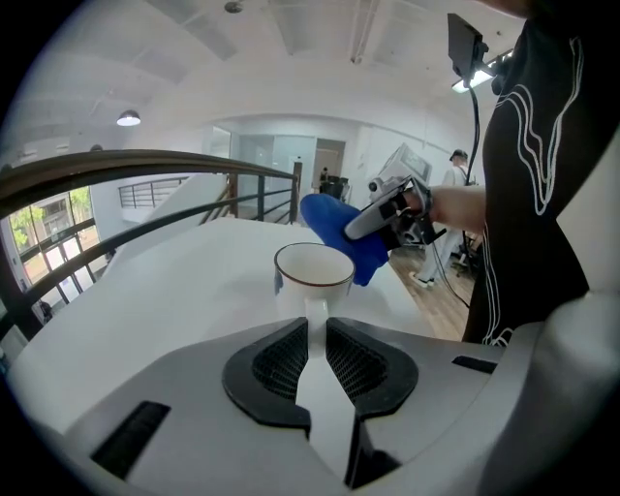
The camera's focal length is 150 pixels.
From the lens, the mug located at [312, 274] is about 16 cm away.
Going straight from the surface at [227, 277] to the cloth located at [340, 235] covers 21 cm.
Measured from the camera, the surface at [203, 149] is 287 cm away.
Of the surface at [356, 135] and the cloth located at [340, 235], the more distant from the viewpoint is the surface at [356, 135].
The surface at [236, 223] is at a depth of 51 cm.
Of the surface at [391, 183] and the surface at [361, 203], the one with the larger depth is the surface at [361, 203].
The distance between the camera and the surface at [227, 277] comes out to 24 cm.
